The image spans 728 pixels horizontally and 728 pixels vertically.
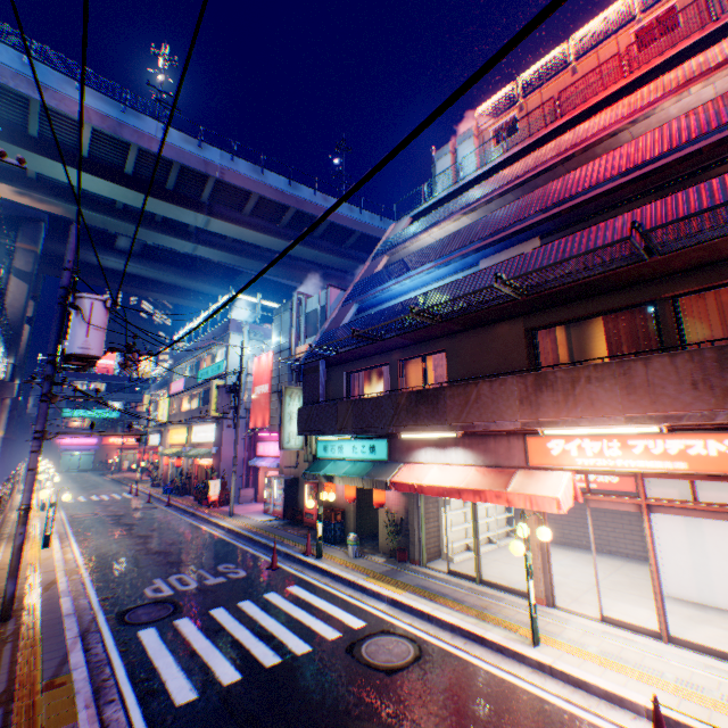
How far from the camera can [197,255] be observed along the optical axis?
135ft

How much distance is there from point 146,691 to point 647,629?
9.54 meters

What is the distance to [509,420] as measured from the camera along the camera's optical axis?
8.50 meters

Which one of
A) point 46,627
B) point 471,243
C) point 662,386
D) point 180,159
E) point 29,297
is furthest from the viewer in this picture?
point 29,297

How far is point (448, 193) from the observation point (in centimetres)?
1900

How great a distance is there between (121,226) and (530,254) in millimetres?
36248

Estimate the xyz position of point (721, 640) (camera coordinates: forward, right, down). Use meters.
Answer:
(7.21, 7.08, 5.48)

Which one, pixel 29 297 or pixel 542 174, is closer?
pixel 542 174

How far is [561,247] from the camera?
8.96 m

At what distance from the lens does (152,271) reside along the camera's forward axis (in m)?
43.9

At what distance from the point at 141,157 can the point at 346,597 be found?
32.2 meters

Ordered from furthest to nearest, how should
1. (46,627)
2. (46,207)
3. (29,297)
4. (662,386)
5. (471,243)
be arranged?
(29,297) → (46,207) → (471,243) → (46,627) → (662,386)

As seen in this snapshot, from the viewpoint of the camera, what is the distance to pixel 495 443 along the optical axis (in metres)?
9.84

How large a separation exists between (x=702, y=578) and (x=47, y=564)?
750 inches

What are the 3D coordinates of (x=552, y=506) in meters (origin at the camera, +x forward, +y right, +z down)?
(7.85, 4.06, 3.08)

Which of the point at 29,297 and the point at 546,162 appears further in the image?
the point at 29,297

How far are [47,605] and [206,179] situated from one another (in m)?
29.6

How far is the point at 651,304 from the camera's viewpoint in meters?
7.94

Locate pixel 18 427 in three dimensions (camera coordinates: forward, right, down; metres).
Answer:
(51.25, -48.61, 8.89)

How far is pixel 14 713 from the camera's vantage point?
5.37 m

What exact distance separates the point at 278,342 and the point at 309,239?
58.6ft

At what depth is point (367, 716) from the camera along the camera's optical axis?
557cm

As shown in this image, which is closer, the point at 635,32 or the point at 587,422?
the point at 587,422
